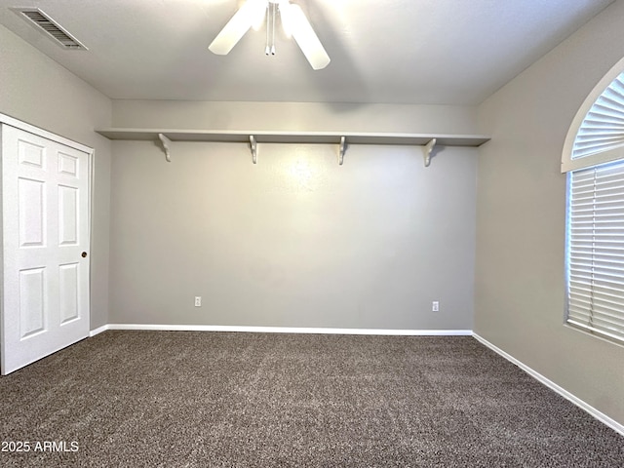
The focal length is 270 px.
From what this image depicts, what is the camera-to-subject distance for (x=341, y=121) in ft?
10.0

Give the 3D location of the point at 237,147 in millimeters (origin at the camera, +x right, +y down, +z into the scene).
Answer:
(-835, -967, 3059)

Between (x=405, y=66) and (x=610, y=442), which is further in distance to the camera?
(x=405, y=66)

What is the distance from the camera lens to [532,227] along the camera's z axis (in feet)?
7.46

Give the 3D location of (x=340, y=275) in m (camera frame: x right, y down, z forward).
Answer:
(0.33, 0.47, 3.10)

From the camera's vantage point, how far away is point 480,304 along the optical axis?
9.76 ft

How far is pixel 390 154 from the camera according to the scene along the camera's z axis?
10.0ft

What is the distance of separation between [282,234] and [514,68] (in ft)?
8.62

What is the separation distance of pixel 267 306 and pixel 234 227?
97 centimetres

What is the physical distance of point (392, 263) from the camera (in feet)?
10.1

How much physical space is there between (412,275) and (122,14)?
11.0 feet

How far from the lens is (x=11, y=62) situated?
2.04m

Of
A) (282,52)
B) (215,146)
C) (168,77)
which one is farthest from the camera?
(215,146)

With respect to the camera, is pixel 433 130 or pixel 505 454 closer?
pixel 505 454

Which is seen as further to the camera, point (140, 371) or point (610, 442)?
point (140, 371)

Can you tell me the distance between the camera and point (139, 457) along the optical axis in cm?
137

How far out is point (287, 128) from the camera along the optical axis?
10.0 ft

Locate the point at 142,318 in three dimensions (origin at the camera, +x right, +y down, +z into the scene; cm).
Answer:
(-192, 96, 310)

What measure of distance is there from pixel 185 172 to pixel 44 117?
117 cm

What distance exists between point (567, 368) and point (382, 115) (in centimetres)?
273

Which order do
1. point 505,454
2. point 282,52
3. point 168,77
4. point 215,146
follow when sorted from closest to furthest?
1. point 505,454
2. point 282,52
3. point 168,77
4. point 215,146

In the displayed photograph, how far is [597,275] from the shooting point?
1.78 meters

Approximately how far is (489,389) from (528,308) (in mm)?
783
